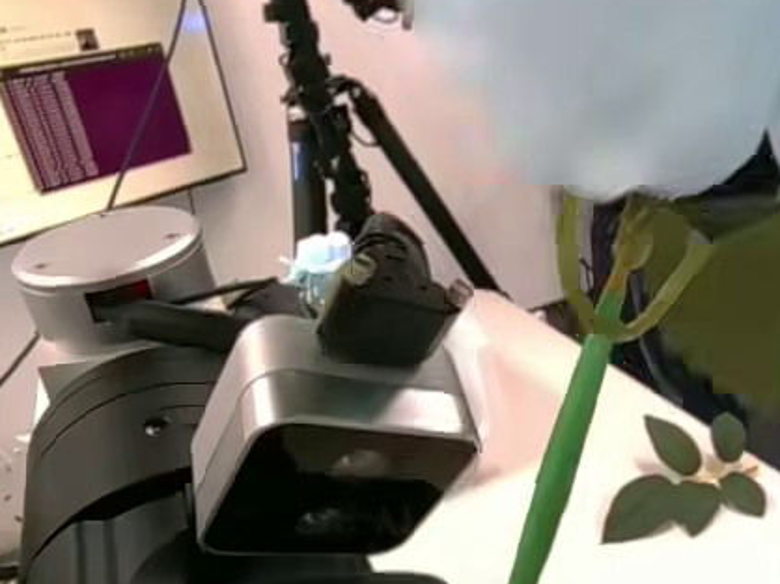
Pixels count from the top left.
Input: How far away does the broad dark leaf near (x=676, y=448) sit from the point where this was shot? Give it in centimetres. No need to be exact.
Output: 59 cm
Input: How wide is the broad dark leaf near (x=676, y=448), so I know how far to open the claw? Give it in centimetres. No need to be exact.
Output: 3 cm
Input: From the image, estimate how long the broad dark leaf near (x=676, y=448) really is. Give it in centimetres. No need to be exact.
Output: 6 cm
